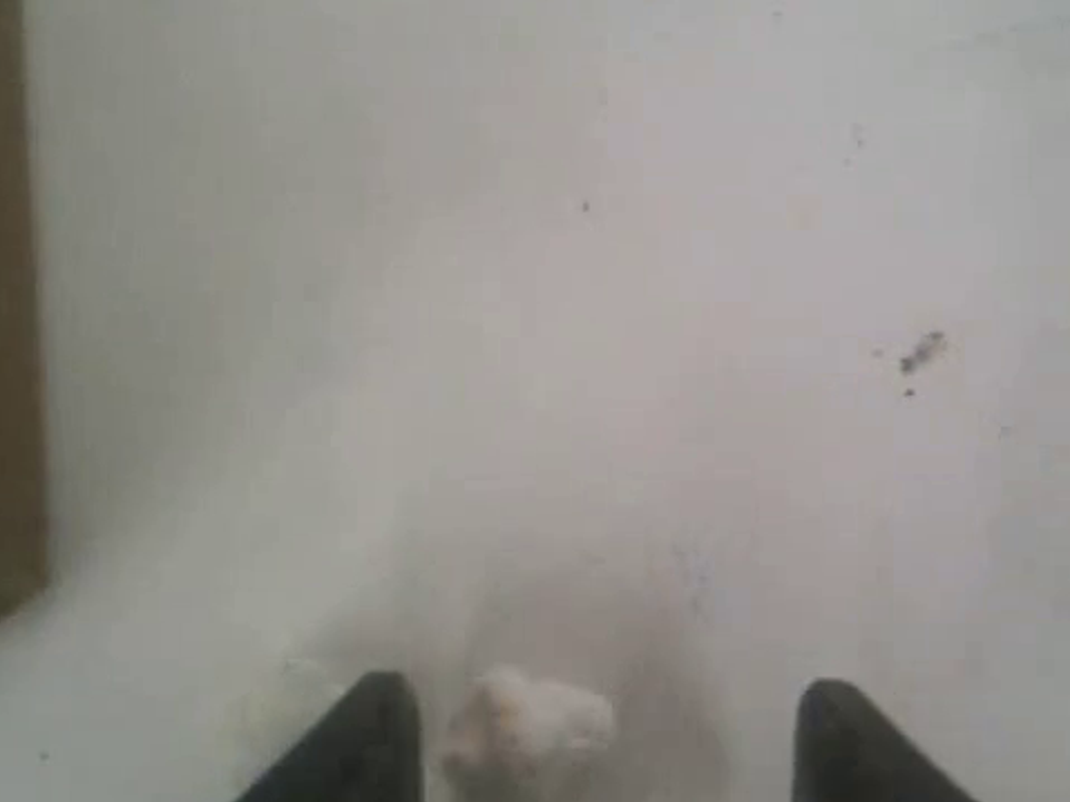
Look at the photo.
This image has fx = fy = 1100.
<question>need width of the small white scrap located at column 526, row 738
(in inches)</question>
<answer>0.7 in, roughly.</answer>
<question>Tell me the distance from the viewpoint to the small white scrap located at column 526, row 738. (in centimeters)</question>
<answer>I'd estimate 13.9 cm.</answer>
